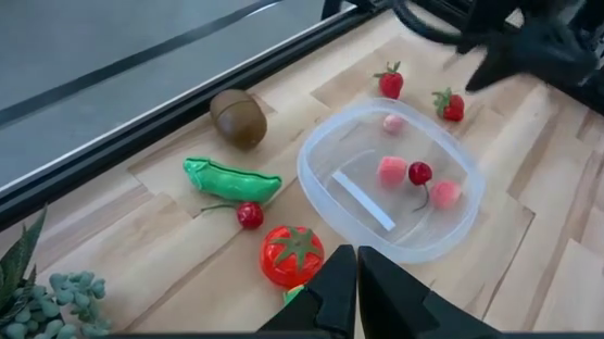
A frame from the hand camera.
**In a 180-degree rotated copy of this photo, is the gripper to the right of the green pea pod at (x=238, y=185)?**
No

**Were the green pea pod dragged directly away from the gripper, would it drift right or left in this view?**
Left

